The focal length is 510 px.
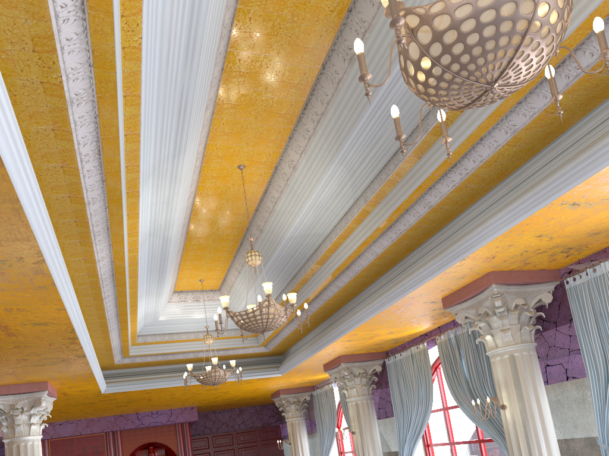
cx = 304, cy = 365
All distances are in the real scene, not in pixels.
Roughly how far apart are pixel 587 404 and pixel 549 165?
125 inches

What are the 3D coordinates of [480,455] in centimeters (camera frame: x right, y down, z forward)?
(312, 162, 904)

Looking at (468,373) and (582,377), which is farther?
(468,373)

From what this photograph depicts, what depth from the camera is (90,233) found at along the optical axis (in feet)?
15.8

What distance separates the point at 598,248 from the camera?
5.80 metres

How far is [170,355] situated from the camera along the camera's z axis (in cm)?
1105

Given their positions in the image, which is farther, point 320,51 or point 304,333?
point 304,333

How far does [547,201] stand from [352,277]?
3312 millimetres

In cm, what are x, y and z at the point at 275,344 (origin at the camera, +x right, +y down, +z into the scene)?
(-64, -44, 1126)

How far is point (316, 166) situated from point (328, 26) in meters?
1.55

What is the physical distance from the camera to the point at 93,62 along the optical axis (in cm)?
297

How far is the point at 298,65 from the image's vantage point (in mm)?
4644

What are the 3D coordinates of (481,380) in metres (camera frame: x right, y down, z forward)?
(2.73, 0.25, 7.86)

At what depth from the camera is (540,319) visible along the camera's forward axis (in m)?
6.80

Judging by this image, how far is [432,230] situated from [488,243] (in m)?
1.06

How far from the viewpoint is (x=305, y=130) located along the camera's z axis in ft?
17.8

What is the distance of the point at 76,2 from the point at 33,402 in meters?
7.49

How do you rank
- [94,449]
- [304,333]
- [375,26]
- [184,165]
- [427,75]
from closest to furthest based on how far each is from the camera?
1. [427,75]
2. [375,26]
3. [184,165]
4. [304,333]
5. [94,449]

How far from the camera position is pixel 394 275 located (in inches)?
284

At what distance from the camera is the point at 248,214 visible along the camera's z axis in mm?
7390

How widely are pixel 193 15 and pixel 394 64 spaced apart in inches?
64.9

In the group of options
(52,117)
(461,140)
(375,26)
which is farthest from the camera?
(461,140)

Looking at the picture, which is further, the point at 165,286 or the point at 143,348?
the point at 143,348
